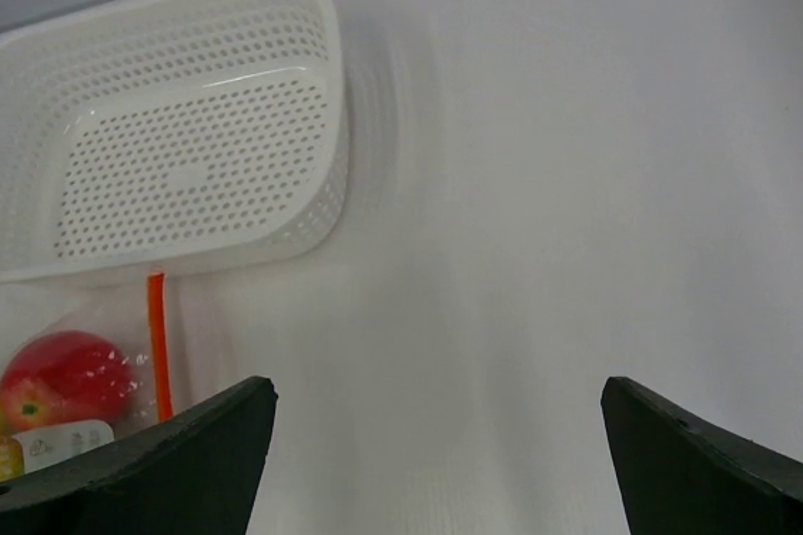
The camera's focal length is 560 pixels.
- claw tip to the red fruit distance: 36.1 centimeters
